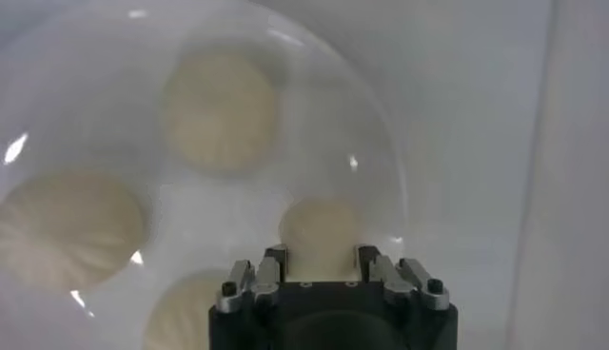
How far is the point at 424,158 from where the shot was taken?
284mm

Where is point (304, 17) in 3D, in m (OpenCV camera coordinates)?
(-0.002, -0.129, 0.246)

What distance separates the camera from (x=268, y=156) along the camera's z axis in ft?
0.803

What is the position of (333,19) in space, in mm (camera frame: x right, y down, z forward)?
(22, -131, 253)

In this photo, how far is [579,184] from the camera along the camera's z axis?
31.1cm

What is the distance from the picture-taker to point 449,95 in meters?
0.286

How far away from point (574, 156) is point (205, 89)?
0.350m

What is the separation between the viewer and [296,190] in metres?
0.253

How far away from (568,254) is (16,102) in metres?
0.476

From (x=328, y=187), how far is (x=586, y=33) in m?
0.298

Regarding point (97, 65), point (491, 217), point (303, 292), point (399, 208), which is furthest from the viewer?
point (491, 217)

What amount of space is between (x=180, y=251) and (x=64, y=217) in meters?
0.076

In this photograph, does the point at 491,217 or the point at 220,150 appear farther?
the point at 491,217

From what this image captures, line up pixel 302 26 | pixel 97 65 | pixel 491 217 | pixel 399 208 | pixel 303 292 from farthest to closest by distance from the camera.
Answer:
pixel 491 217
pixel 399 208
pixel 302 26
pixel 97 65
pixel 303 292

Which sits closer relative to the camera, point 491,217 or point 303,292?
point 303,292

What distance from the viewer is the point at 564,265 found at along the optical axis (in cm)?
31.2

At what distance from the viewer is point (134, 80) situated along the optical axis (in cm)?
21.1

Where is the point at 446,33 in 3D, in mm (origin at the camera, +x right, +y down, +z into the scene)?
(126, -132, 280)

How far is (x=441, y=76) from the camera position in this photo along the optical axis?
0.282 m

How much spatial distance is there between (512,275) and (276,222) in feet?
0.851

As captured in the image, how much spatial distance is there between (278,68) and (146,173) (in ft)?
0.397

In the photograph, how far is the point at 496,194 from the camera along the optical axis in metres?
0.310
